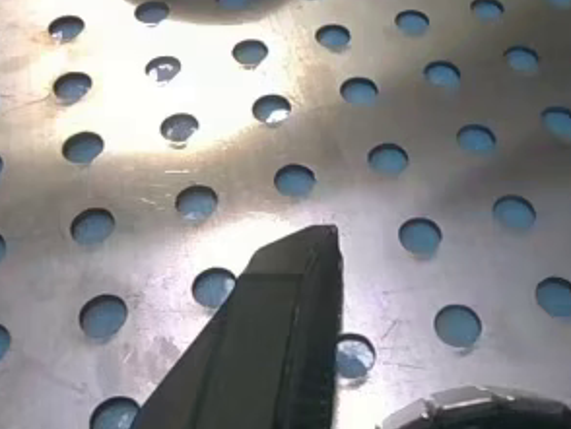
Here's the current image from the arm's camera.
The distance between the lens and the spot at pixel 333,78 is 0.142 m.
Checking the spot at pixel 267,391 against the spot at pixel 160,235, the farther from the camera turns out to be the spot at pixel 160,235.
From the viewpoint of this photo, the spot at pixel 529,309 is 0.111 m away.
The camera is separated from the spot at pixel 482,28 by 0.147 m.
The spot at pixel 548,301 is at a depth of 0.112 m.
The distance from the camera to the spot at pixel 270,220 comes out to 0.126 m.
From the spot at pixel 548,301 to the spot at pixel 482,28 it is 0.061 m.
